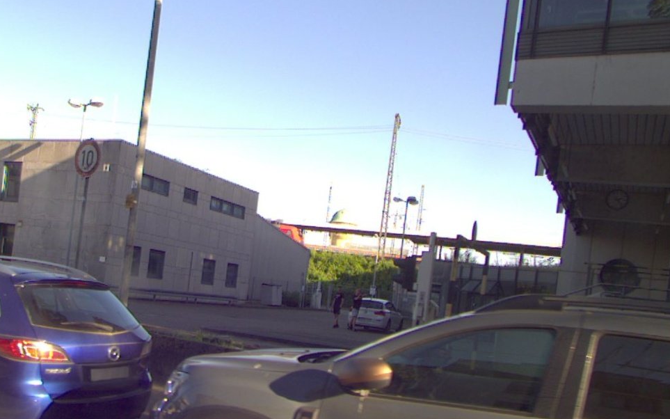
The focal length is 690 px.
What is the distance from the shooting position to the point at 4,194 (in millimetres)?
31686

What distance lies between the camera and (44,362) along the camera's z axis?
4522mm

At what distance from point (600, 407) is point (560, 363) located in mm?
240

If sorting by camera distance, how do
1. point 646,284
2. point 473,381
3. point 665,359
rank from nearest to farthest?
point 665,359, point 473,381, point 646,284

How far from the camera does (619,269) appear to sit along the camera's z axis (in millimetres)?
34743

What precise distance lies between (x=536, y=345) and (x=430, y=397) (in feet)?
1.80

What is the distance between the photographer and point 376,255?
7667 centimetres

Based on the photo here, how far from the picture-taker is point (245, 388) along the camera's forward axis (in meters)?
3.70

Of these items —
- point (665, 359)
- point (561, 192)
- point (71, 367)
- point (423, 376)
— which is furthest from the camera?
point (561, 192)

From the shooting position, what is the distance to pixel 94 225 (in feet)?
95.7

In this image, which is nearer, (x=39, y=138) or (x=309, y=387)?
(x=309, y=387)

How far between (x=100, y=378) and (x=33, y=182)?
28849 millimetres

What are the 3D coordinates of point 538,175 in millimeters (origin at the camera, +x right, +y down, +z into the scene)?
(6158, -925, 23226)

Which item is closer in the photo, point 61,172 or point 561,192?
point 561,192

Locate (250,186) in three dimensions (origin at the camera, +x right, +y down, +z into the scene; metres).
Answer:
(-5.18, -1.31, 41.48)

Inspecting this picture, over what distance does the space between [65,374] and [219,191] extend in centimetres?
3292

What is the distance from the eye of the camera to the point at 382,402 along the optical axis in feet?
11.4

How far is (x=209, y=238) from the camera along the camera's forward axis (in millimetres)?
36468

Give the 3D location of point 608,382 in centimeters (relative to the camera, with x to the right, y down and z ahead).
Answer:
(120, 76, 329)

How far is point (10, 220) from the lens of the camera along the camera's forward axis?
31.1 m

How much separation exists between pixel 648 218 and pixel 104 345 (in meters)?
27.7

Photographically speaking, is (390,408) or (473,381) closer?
(390,408)

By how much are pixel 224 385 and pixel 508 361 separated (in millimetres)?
1465
